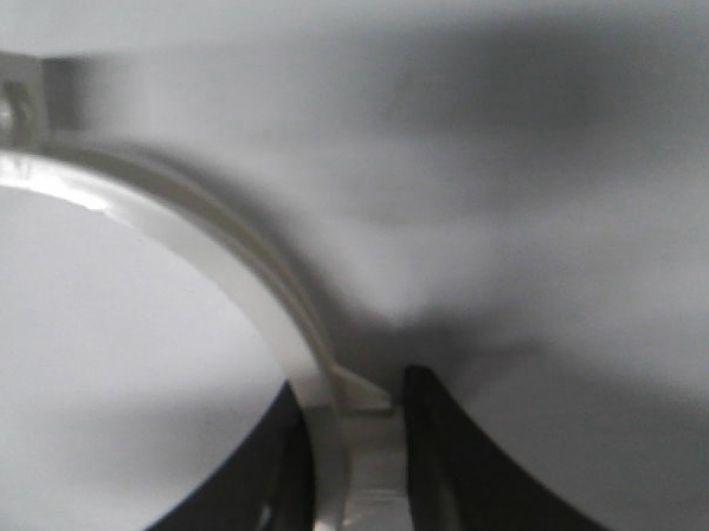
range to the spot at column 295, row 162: 11.4 centimeters
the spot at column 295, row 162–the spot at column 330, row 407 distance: 4.7 centimeters
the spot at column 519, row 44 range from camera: 10.7 centimeters
